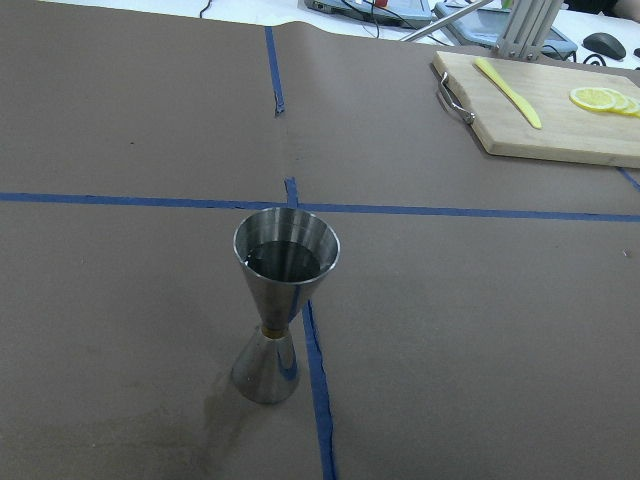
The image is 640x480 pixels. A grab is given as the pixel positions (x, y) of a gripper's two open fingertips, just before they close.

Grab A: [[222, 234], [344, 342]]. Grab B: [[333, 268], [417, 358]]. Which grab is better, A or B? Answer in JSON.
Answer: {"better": "A", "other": "finger_hits_object"}

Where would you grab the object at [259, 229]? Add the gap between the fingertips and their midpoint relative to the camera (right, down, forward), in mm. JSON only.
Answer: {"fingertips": [[209, 273], [351, 294]], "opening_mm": 70, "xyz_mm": [-19, 20, 227]}

